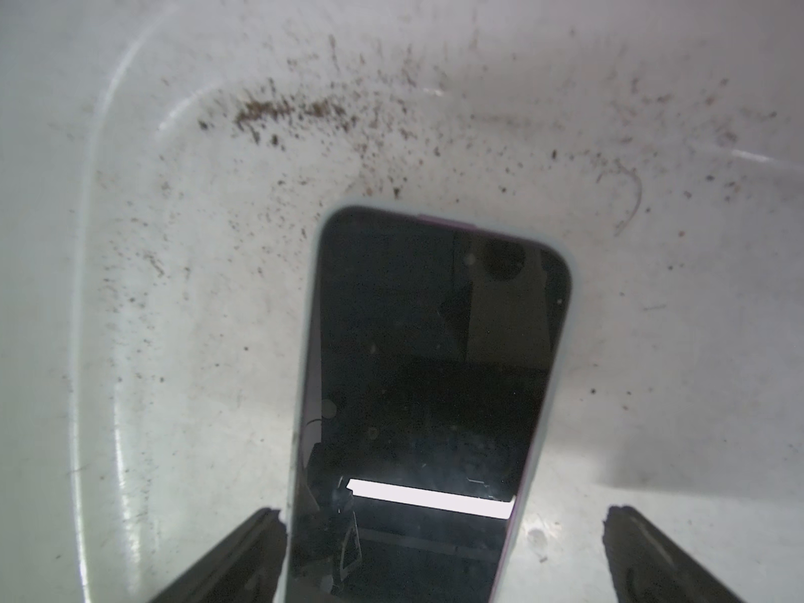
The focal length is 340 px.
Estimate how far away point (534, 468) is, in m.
0.10
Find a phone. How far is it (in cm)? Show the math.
Location: (440, 300)
Opposite edges: (300, 398), (543, 426)
Size in pixels = sqrt((543 - 300)^2 + (426 - 398)^2) = 245 px
Real size ≈ 7.7 cm
Depth = focal length * real size / size in pixels = 340 * 7.7 / 245 = 10.7 cm
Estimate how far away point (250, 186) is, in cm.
10.0
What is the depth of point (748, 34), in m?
0.08
